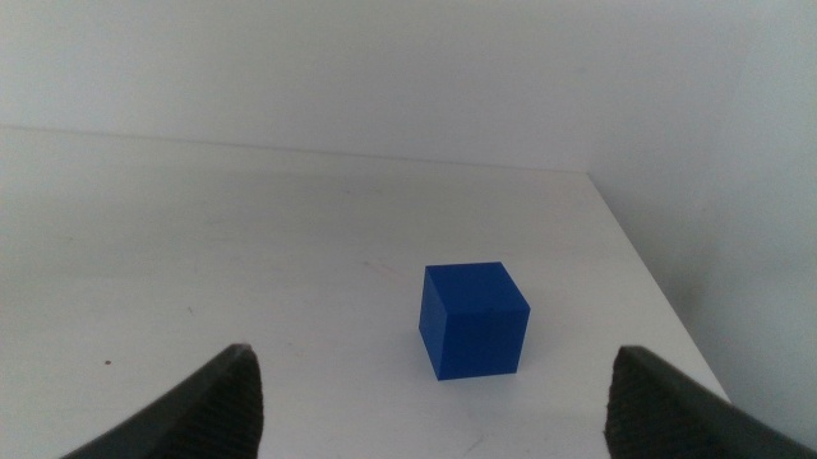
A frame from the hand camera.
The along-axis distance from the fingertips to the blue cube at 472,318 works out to 19.0 cm.
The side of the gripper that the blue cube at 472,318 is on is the right.
